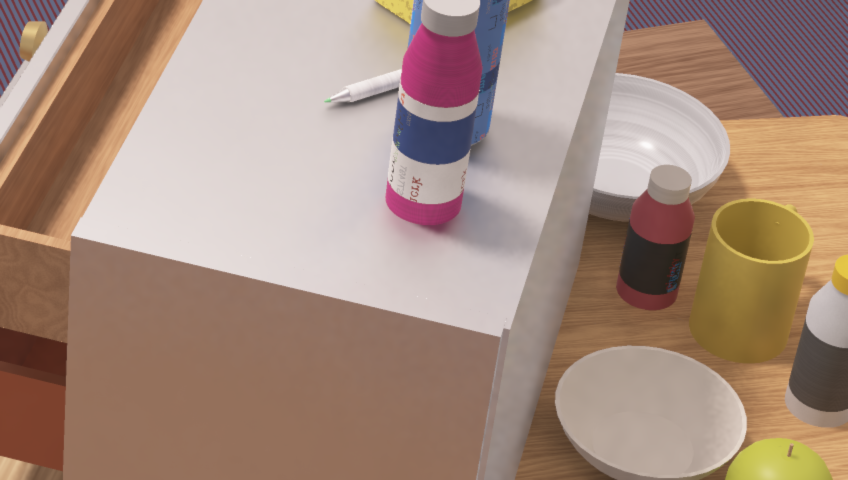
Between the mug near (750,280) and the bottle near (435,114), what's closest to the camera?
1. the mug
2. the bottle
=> 2. the bottle
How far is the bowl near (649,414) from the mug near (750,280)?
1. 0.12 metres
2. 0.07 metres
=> 1. 0.12 metres
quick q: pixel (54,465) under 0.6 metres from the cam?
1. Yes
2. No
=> 2. No
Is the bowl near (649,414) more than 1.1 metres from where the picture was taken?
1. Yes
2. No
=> 1. Yes
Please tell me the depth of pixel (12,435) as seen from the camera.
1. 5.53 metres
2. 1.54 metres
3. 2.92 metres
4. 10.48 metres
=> 2. 1.54 metres
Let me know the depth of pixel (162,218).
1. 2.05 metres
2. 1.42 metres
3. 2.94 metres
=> 2. 1.42 metres
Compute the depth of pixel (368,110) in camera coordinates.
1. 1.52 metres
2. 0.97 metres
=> 1. 1.52 metres
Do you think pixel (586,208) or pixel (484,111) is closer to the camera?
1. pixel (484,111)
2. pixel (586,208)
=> 1. pixel (484,111)
